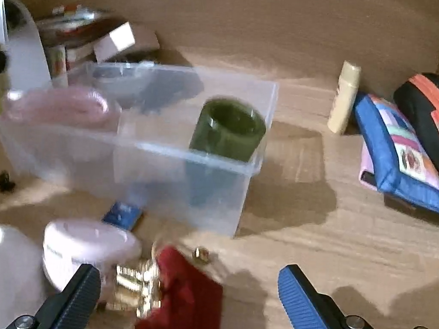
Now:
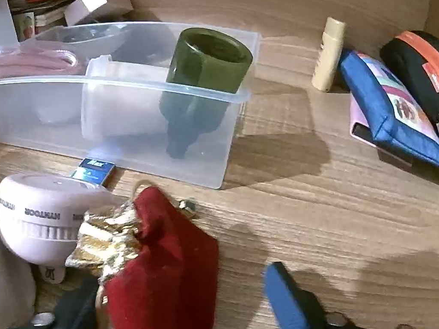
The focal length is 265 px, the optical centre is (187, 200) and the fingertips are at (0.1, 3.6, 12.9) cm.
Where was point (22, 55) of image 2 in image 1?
[56, 100]
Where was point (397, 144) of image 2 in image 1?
[399, 194]
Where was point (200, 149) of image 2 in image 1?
[217, 199]
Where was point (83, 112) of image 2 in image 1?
[115, 163]
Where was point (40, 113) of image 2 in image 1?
[73, 156]
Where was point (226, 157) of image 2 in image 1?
[241, 208]
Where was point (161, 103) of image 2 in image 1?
[184, 165]
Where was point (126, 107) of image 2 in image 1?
[153, 165]
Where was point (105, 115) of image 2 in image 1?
[135, 169]
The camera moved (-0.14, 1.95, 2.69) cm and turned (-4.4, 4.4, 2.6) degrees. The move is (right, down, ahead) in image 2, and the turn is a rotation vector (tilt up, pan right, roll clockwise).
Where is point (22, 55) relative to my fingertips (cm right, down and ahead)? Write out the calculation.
In image 1: (56, 100)
Lens distortion: too large to triangulate
Depth ≈ 16.3 cm
Right of the camera ≈ -13.7 cm
Down from the camera ≈ -12.0 cm
From the fingertips = (right, down, depth) − fingertips = (-13.7, -12.0, 16.3) − (0.1, 3.6, 12.9) = (-13.8, -15.6, 3.4) cm
Between the fingers? no
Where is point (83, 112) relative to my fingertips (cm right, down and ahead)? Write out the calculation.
In image 1: (115, 163)
Lens distortion: too large to triangulate
Depth ≈ 15.7 cm
Right of the camera ≈ -6.8 cm
Down from the camera ≈ -5.8 cm
From the fingertips = (right, down, depth) − fingertips = (-6.8, -5.8, 15.7) − (0.1, 3.6, 12.9) = (-6.9, -9.4, 2.8) cm
Between the fingers? no
